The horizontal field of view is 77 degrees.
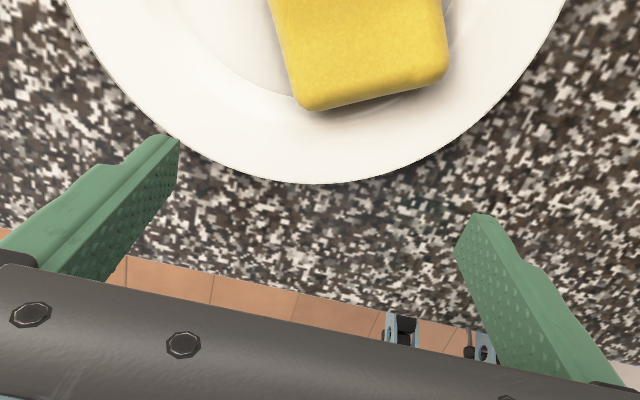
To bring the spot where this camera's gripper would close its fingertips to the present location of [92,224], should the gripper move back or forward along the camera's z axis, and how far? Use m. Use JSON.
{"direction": "back", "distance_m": 0.060}

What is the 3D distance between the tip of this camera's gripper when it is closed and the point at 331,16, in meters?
0.100

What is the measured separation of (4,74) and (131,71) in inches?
3.52

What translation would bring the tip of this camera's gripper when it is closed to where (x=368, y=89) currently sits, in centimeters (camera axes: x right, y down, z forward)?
(2.3, -5.8, 5.8)

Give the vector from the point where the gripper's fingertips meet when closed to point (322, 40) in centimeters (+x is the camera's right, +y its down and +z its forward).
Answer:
(-0.1, -8.0, 4.9)

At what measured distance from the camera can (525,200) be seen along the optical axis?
0.278 m

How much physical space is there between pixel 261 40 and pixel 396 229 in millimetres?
157

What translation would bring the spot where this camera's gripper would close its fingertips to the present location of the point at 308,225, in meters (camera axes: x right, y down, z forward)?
(-0.010, 0.019, 0.140)

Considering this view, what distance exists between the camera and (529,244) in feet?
0.971

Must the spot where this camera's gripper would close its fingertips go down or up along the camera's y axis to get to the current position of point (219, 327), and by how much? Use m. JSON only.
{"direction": "down", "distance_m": 0.020}

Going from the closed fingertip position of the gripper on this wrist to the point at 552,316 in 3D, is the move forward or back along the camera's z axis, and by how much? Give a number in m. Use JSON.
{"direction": "back", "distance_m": 0.046}

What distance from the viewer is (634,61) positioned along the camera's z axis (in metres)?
0.232

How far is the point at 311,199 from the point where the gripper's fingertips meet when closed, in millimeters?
130

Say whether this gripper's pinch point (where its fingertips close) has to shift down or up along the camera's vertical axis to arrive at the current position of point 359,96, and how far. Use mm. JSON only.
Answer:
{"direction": "up", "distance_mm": 55}

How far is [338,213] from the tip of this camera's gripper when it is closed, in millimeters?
136

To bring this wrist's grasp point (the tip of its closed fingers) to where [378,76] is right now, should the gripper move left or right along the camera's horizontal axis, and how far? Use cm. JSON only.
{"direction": "right", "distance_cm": 2.8}

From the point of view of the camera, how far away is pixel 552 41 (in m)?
0.228

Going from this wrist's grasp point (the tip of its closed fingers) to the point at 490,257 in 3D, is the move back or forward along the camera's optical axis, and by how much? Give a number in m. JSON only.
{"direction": "back", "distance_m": 0.020}

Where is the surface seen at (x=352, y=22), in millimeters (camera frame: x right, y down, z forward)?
(16, -87, 198)

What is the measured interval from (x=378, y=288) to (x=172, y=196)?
6.76 inches
